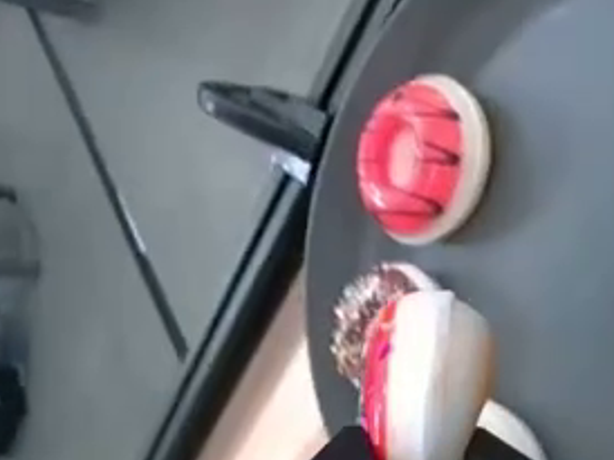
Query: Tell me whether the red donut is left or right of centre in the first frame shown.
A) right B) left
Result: A) right
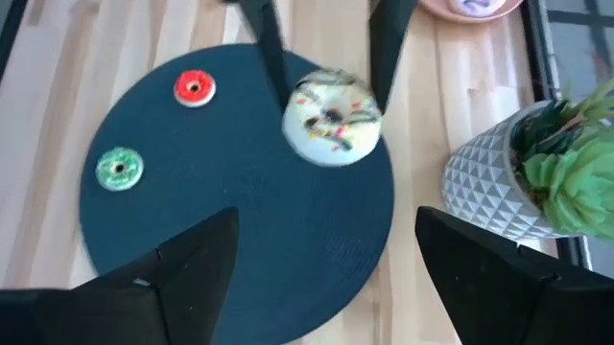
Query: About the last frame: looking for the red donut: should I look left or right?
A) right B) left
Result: B) left
